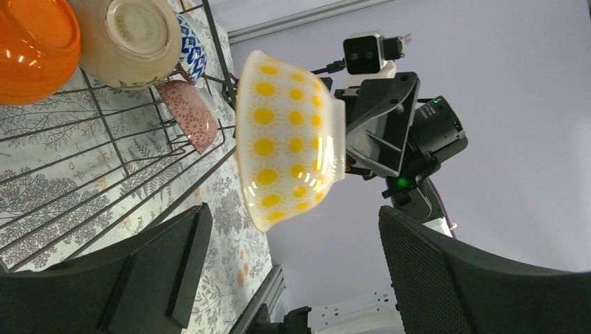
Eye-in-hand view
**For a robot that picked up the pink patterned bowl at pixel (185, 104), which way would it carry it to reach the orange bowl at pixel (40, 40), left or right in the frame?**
left

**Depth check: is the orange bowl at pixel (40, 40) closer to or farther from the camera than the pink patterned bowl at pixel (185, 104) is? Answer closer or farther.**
closer

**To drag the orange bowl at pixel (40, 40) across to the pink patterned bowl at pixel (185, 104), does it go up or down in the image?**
down

